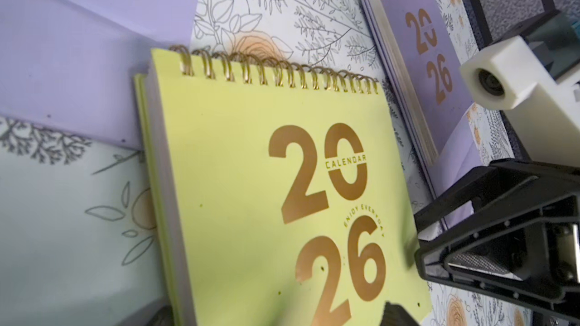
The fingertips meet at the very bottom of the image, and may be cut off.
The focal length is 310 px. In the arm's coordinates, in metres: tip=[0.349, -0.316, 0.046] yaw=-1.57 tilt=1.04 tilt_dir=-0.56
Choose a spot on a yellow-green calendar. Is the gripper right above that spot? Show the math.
Yellow-green calendar: at (289, 237)
Going straight down, the gripper lands at: (255, 314)
Offset right in the image ~ 0.015 m
Offset up in the image ~ 0.025 m
Image right, in the arm's axes = (cos(yaw), sin(yaw)) = (cos(-1.57), sin(-1.57)) = (0.001, -1.000)
Image up, in the arm's axes = (-sin(yaw), cos(yaw)) = (1.000, 0.001)
Move = offset right * image right + offset up * image up = 0.015 * (0.001, -1.000) + 0.025 * (1.000, 0.001) = (0.025, -0.015) m
New position = tip + move = (0.349, -0.316) + (0.025, -0.015) = (0.374, -0.331) m
Length of the move = sqrt(0.025**2 + (-0.015)**2) = 0.029 m
Lined up (within 0.02 m)? 0.029 >= 0.02, so no
